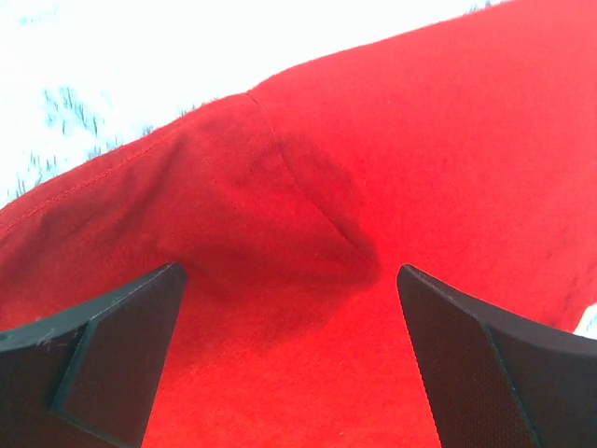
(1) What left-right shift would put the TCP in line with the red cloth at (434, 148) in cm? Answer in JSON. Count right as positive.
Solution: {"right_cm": 6.6}
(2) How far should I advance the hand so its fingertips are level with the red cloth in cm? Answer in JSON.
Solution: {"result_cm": 5.3}
